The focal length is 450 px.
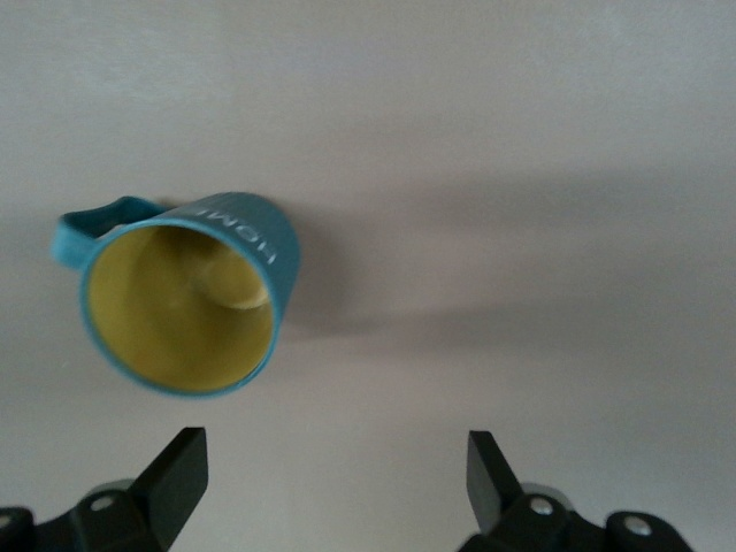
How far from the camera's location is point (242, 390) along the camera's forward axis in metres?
0.307

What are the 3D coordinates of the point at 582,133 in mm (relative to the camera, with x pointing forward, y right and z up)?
(255, 122, 83)

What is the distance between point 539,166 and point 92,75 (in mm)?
256

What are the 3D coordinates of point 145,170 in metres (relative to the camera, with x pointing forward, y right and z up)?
(0.258, -0.131, 0.062)

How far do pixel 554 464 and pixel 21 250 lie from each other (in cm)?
39.3

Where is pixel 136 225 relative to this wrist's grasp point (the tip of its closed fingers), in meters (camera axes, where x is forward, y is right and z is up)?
(0.016, -0.085, 0.081)

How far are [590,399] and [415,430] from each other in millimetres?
126

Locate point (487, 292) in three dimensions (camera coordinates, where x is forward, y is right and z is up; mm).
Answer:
(287, 75, -10)

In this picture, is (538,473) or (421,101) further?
(538,473)

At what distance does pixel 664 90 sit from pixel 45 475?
48.6 cm

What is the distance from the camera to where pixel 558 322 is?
0.966 ft

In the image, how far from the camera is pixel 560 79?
246 millimetres

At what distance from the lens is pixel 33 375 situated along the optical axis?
30.0 cm

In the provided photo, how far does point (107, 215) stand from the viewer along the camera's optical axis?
218 millimetres

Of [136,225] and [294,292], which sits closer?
[136,225]

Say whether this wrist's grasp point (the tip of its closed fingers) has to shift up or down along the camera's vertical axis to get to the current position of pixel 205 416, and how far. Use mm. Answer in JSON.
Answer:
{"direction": "down", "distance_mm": 39}

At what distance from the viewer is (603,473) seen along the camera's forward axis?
0.337 meters

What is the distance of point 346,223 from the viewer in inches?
10.64

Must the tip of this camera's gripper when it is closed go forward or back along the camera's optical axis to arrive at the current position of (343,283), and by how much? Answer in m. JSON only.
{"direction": "forward", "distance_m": 0.119}

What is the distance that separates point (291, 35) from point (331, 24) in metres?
0.022

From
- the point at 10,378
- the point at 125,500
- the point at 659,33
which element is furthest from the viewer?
the point at 10,378

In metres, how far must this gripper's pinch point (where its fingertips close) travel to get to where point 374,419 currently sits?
0.159

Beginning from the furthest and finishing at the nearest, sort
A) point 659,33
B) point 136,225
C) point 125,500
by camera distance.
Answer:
point 659,33 → point 136,225 → point 125,500

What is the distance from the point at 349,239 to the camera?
274mm

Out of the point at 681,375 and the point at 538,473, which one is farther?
the point at 538,473

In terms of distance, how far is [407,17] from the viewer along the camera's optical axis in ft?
0.768

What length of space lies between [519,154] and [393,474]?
24.2 centimetres
